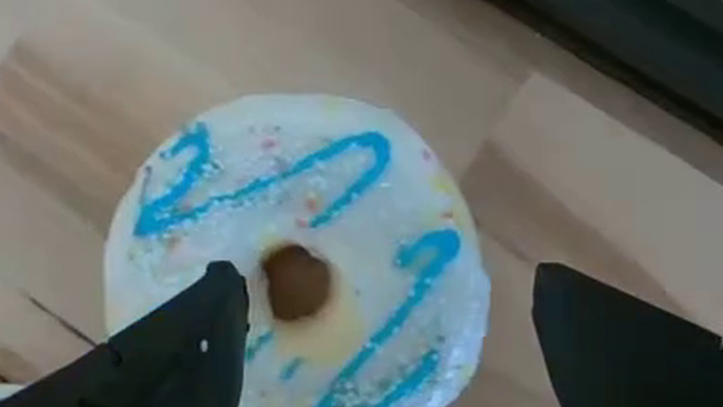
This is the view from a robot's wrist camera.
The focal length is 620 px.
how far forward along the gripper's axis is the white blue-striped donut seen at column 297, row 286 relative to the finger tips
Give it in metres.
0.016

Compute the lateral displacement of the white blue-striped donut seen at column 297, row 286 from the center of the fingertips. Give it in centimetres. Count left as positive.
1.8

